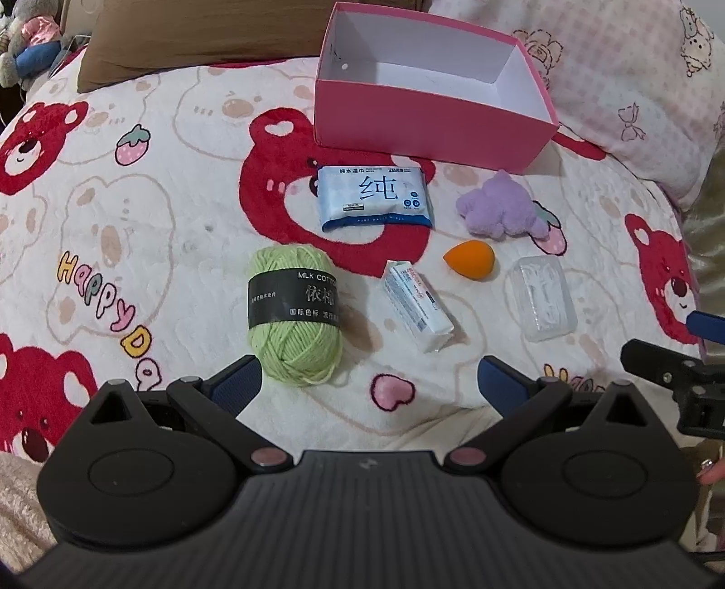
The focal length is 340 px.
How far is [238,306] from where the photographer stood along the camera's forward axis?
0.30 meters

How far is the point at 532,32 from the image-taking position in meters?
0.38

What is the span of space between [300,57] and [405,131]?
249 millimetres

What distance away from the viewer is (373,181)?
363mm

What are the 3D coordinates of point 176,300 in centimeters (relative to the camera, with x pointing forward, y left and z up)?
(29.6, 18.6, -2.1)

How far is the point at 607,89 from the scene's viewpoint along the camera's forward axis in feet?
1.31

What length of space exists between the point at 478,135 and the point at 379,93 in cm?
13.0

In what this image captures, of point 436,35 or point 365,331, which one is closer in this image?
point 365,331

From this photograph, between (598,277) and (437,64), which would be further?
(437,64)

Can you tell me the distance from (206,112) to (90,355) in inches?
13.48

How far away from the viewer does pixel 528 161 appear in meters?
0.39

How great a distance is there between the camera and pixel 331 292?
272mm

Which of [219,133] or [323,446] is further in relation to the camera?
[219,133]

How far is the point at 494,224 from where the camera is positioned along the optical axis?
361mm

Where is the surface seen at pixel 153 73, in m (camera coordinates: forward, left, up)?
(0.398, 0.349, 0.339)

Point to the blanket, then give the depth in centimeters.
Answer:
[150,236], 31.7 centimeters

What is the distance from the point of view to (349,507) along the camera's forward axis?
0.156 ft

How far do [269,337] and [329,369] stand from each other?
2.27 inches
